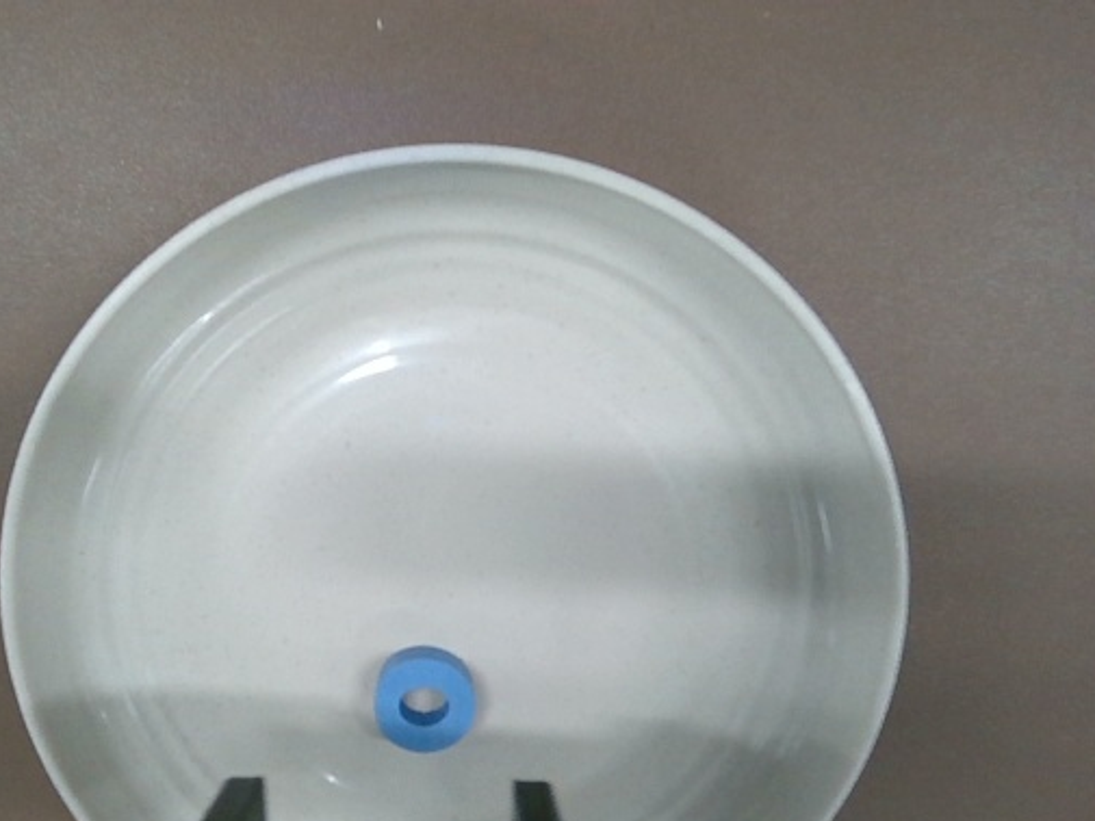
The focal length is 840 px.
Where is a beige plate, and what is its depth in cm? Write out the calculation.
Pixel: (616, 391)
Opposite edges: (32, 740), (864, 395)
Size in the image = √((864 - 32)² + (740 - 395)²) = 901 px
True size ≈ 19.6 cm
Depth = focal length × true size / size in the image = 840 × 19.6 / 901 = 18.3 cm
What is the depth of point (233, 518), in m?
0.201
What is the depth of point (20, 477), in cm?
17.6
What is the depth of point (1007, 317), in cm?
19.6
